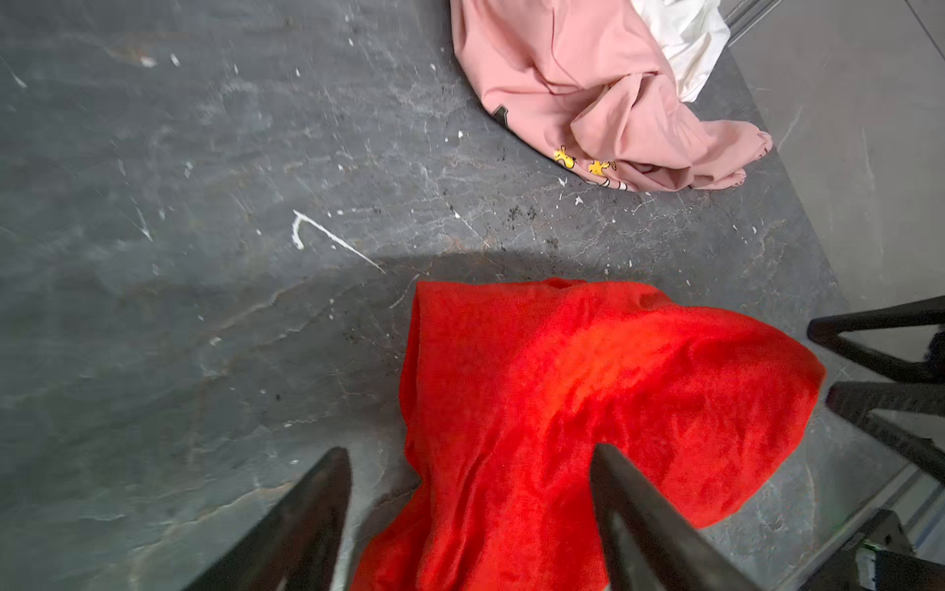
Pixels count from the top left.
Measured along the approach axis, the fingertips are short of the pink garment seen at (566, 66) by 0.28 meters.
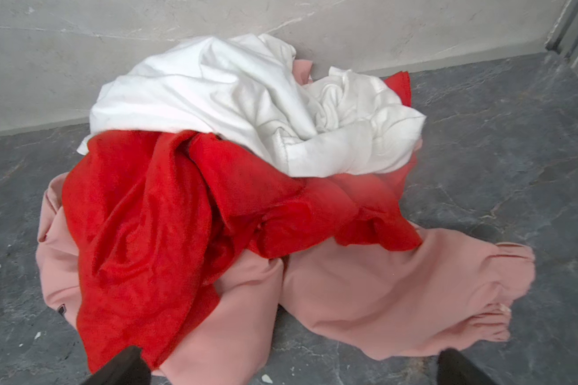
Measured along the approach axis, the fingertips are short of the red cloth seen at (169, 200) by 0.11 meters.
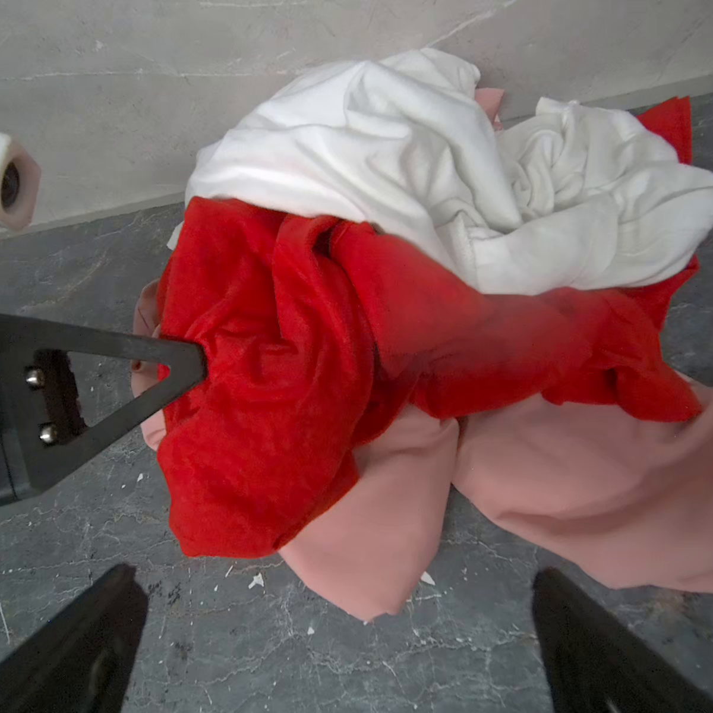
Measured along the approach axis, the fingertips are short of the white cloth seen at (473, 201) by 0.18 meters.
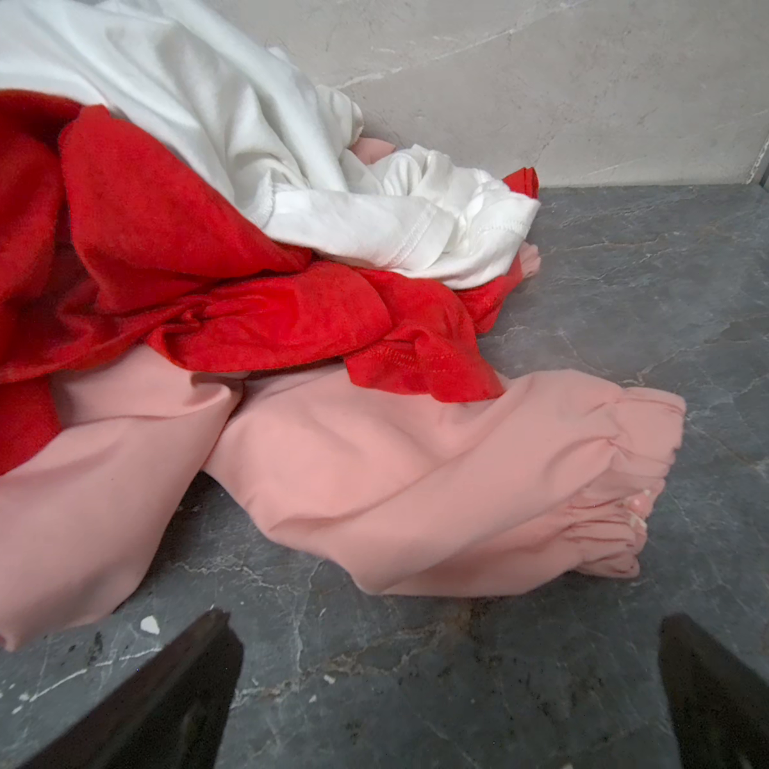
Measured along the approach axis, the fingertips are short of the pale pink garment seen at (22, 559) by 0.04 meters.
